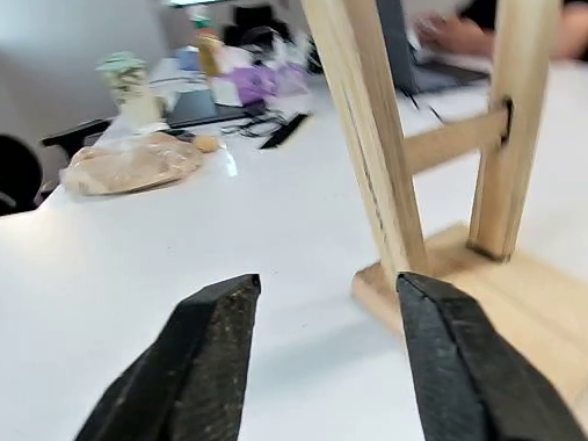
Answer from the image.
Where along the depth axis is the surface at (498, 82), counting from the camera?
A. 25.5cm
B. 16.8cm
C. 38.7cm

A

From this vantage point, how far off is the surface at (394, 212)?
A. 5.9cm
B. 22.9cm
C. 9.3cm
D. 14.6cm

B

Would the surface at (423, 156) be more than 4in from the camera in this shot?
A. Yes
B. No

A

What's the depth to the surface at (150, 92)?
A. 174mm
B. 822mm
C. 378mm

B

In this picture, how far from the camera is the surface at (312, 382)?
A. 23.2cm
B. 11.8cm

A

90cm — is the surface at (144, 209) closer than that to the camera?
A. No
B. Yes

B

